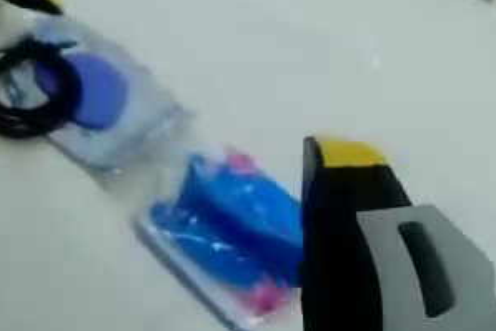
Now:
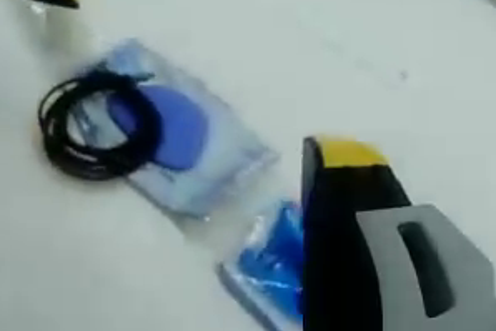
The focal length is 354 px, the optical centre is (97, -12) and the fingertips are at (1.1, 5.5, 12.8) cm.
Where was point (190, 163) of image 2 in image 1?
[108, 122]
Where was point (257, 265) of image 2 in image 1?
[171, 219]
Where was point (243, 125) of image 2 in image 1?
[160, 87]
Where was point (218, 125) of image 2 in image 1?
[137, 88]
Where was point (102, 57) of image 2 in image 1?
[31, 27]
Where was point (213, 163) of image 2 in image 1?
[131, 122]
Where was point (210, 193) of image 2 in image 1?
[124, 149]
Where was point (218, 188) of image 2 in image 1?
[133, 144]
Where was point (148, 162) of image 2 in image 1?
[68, 121]
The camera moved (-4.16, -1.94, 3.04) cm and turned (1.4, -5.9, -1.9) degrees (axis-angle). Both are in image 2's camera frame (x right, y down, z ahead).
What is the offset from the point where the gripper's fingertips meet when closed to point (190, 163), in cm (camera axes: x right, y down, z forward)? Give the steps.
Match in image 1: (108, 122)
Lens distortion: too large to triangulate
Depth by eye ≈ 26.1 cm
Right of the camera ≈ 7.8 cm
Down from the camera ≈ 14.6 cm
From the fingertips = (right, down, depth) - fingertips = (7.8, 14.6, 26.1) - (1.1, 5.5, 12.8) = (6.7, 9.1, 13.3) cm
Is that point where the fingertips would close? no
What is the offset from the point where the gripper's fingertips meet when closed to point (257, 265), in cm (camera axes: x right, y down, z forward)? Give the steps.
Match in image 1: (171, 219)
Lens distortion: too large to triangulate
Depth by eye ≈ 16.6 cm
Right of the camera ≈ 10.9 cm
Down from the camera ≈ 18.8 cm
From the fingertips = (right, down, depth) - fingertips = (10.9, 18.8, 16.6) - (1.1, 5.5, 12.8) = (9.8, 13.3, 3.8) cm
Is that point where the fingertips would close? no
